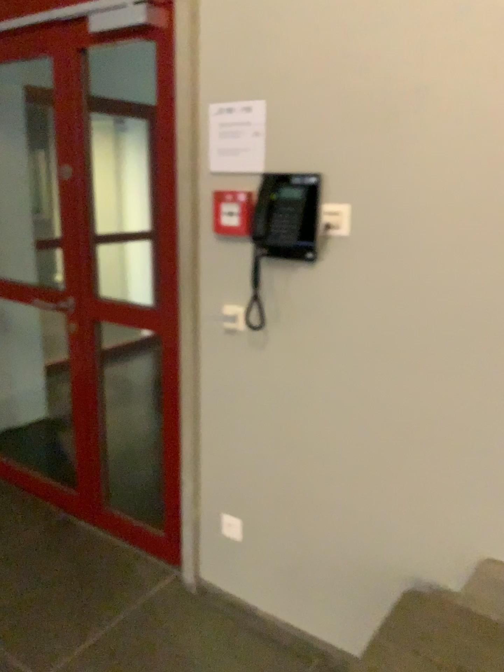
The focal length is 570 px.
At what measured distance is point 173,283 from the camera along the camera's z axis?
204cm

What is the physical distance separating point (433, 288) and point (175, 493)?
1284 mm

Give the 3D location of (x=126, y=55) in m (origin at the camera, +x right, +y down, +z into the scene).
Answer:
(-0.96, -2.10, 4.38)

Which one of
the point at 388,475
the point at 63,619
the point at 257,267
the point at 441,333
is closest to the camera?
the point at 441,333

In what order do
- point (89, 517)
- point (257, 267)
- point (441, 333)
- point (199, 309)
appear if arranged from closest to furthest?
1. point (441, 333)
2. point (257, 267)
3. point (199, 309)
4. point (89, 517)

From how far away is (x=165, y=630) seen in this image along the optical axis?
206 centimetres

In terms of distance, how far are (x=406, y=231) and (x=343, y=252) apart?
7.7 inches

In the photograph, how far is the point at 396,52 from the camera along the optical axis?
1446 millimetres

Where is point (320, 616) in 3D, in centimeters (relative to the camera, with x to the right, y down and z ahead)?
(24, 99, 196)

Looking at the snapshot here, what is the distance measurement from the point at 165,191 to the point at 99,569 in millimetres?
1565

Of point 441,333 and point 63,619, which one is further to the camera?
point 63,619

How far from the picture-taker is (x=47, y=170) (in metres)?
3.46

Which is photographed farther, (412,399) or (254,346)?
(254,346)

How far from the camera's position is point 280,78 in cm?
164

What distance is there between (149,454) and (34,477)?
688 mm

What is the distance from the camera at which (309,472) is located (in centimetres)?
186

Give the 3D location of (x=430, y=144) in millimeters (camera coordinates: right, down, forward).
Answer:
(452, -464, 1438)

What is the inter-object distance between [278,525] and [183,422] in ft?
1.63

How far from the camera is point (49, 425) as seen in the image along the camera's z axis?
3.65m

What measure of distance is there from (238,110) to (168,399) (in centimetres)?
105

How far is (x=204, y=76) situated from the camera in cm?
177

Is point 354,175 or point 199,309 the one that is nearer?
point 354,175

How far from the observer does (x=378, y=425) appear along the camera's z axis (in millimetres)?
1688
